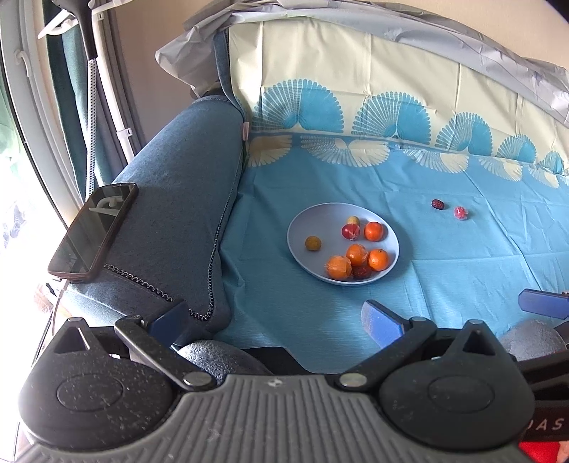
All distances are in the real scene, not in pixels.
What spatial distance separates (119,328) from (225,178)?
1.524ft

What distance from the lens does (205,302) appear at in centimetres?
31.0

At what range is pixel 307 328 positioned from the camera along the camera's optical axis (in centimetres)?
35.0

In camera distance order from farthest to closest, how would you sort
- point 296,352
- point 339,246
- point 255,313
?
point 339,246
point 255,313
point 296,352

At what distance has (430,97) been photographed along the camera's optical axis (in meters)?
0.64

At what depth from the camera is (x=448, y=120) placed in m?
0.67

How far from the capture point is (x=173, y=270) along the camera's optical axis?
286mm

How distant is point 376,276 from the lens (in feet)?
1.31

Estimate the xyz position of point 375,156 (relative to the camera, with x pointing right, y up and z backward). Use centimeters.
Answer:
(28.1, 23.1, -69.9)

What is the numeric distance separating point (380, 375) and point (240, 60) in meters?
0.79

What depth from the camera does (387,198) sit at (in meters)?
0.57

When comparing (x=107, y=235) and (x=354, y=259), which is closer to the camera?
(x=107, y=235)

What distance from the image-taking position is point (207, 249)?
38.0 centimetres

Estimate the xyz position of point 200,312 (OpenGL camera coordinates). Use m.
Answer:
(-0.091, -0.088, -0.296)

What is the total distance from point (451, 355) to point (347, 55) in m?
0.78

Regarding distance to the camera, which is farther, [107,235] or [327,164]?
[327,164]

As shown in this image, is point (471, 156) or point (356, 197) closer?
point (356, 197)

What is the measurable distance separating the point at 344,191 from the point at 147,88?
33.19 inches

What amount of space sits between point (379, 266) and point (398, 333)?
0.33 m

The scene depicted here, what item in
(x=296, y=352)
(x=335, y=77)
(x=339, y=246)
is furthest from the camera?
(x=335, y=77)

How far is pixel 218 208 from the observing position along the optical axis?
0.46 meters

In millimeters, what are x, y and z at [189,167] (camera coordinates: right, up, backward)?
(-145, 116, -409)

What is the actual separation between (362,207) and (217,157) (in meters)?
0.30
